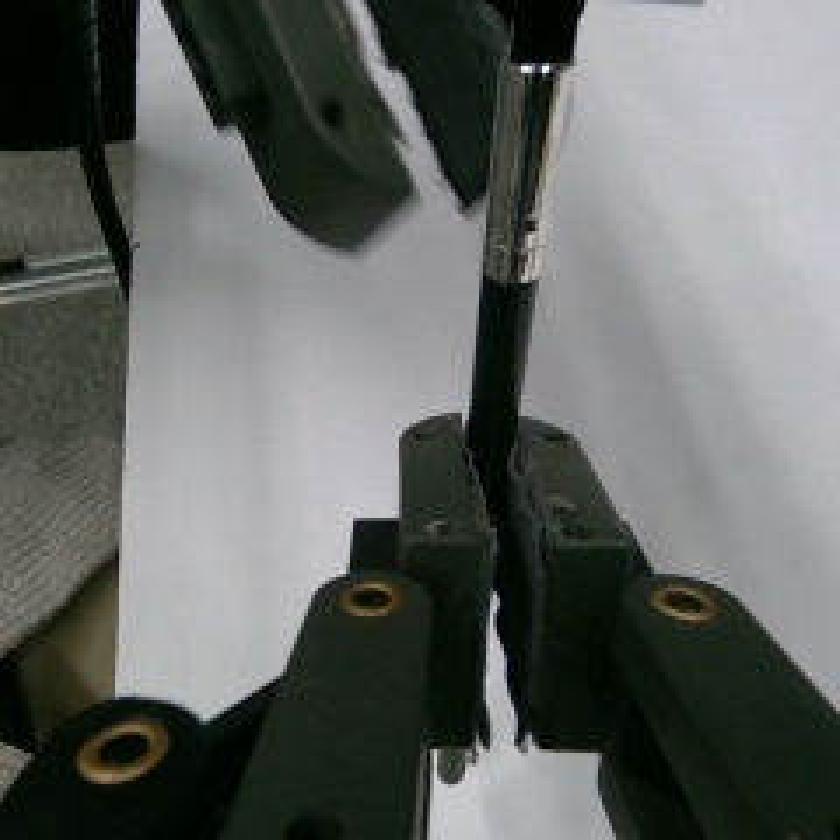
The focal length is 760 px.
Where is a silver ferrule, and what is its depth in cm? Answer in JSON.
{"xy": [533, 82], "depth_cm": 7.0}
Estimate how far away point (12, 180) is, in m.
1.38
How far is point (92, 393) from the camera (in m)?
1.09
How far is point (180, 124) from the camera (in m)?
0.32
